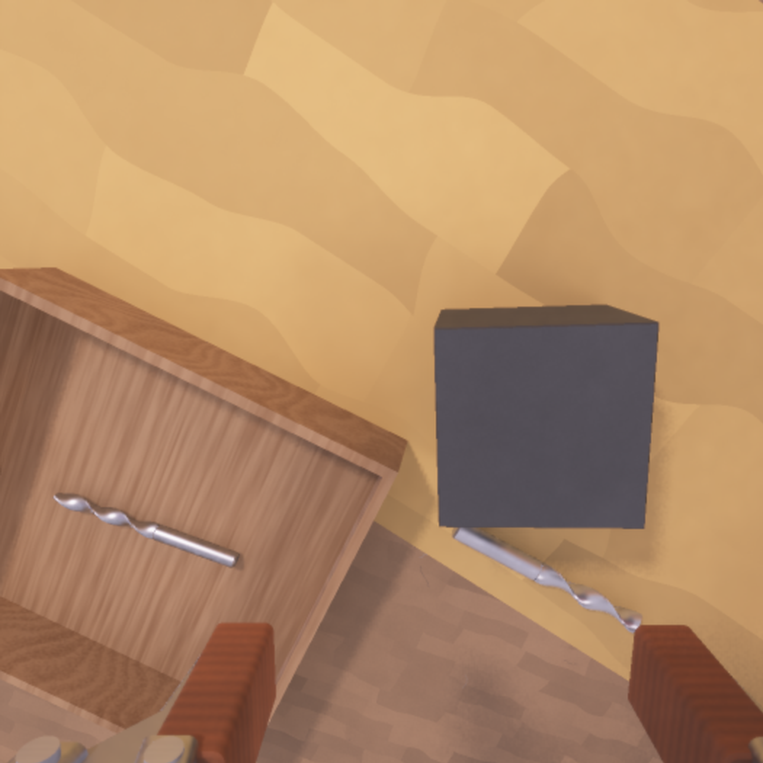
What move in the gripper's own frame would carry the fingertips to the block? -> right 2.9 centimeters, up 3.2 centimeters, forward 5.7 centimeters
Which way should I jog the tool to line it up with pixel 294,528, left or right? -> left
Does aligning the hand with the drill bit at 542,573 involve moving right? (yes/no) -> yes
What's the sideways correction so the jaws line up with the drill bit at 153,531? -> left 10.8 centimeters
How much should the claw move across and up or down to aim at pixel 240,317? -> left 6.8 centimeters, up 5.5 centimeters
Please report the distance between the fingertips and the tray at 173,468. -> 16.0 centimeters
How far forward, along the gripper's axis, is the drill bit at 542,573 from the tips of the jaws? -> 11.1 centimeters
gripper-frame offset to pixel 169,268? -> left 9.3 centimeters, up 7.3 centimeters, forward 12.5 centimeters
